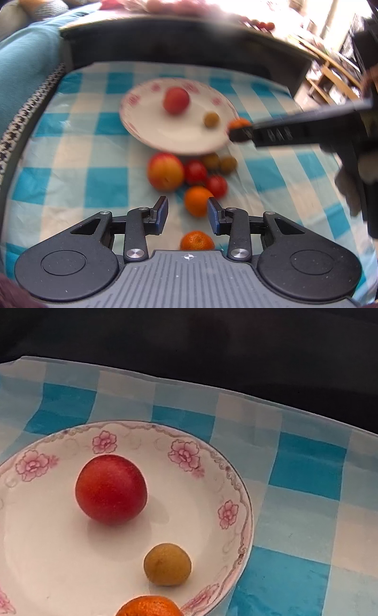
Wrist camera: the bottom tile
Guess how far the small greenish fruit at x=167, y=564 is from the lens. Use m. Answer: 0.218 m
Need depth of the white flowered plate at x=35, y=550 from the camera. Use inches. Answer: 9.7 in
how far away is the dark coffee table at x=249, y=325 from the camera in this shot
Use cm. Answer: 29.2 cm
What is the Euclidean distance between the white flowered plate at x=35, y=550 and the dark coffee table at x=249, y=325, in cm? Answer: 22.5 cm
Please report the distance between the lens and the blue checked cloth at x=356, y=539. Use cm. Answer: 25.7 cm
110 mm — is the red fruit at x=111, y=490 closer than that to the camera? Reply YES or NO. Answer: NO
